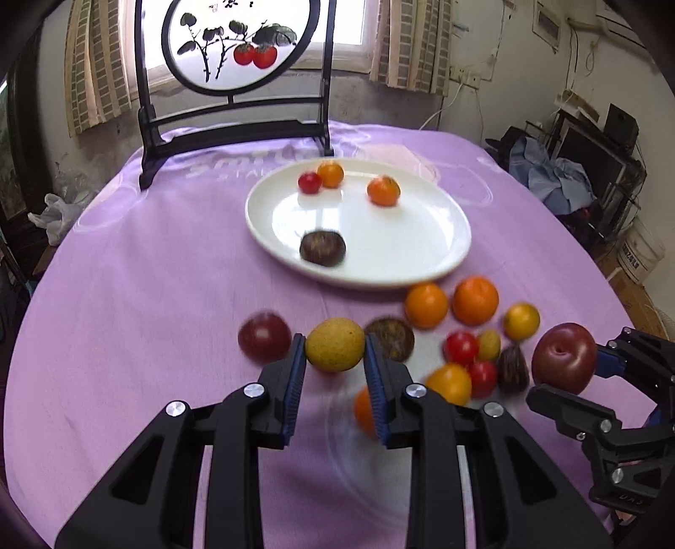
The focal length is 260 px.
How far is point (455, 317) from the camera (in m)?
0.224
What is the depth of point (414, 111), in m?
0.974
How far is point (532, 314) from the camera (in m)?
0.191
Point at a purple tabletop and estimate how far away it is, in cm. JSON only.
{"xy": [126, 317], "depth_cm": 19.0}
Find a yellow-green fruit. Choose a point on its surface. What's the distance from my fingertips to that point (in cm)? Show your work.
Where the fingertips would meet: at (333, 345), depth ~ 13.1 cm
Yellow-green fruit: at (335, 344), depth ~ 10.8 cm
Ahead = object depth - fingertip depth = 10.8 - 13.1 = -2.3 cm
Right of the fingertips ~ 0.1 cm
Down from the fingertips ~ -0.6 cm
Straight-line distance = sqrt(ahead**2 + right**2 + down**2) = sqrt((-2.3)**2 + 0.1**2 + (-0.6)**2) = 2.4 cm
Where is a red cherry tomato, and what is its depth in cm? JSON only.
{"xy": [460, 346], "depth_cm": 17.9}
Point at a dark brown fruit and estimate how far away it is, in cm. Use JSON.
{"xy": [322, 248], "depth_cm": 22.8}
